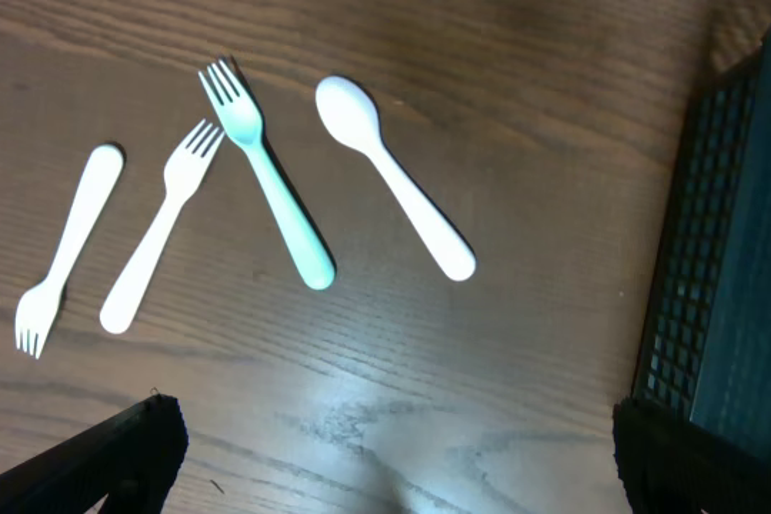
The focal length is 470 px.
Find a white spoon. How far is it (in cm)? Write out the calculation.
Location: (347, 107)
Endpoints: (324, 78), (459, 280)
Size in the image = √((459 − 324)² + (280 − 78)²) = 243 px
True size ≈ 16.0 cm
Distance = focal length × true size ÷ size in the image = 470 × 16.0 ÷ 243 = 30.9 cm
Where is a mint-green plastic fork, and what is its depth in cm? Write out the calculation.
Location: (229, 97)
Endpoints: (213, 62), (325, 287)
Size in the image = √((325 − 213)² + (287 − 62)²) = 251 px
True size ≈ 16.7 cm
Distance = focal length × true size ÷ size in the image = 470 × 16.7 ÷ 251 = 31.3 cm
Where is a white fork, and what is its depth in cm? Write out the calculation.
Location: (192, 157)
Endpoints: (106, 329), (208, 123)
Size in the image = √((208 − 106)² + (329 − 123)²) = 230 px
True size ≈ 16.1 cm
Distance = focal length × true size ÷ size in the image = 470 × 16.1 ÷ 230 = 32.9 cm
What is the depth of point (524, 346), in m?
0.313
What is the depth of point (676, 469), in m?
0.075
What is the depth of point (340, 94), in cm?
30.2
